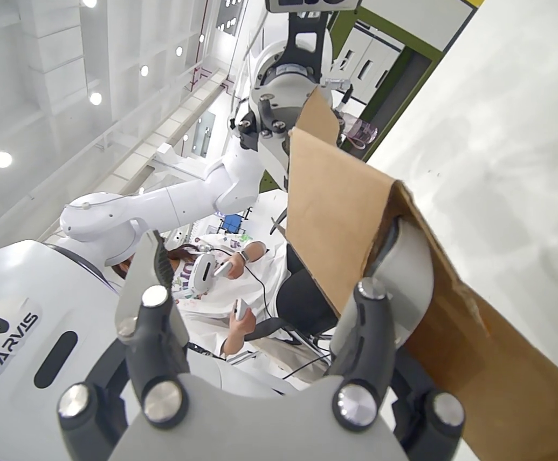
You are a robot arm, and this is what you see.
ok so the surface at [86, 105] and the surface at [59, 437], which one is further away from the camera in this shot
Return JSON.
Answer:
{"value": "surface at [86, 105]"}
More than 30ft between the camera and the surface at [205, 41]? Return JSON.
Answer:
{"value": false}
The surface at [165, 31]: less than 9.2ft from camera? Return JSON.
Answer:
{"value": false}
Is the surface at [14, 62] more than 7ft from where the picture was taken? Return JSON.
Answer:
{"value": true}
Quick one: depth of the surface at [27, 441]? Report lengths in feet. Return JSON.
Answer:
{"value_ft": 0.9}
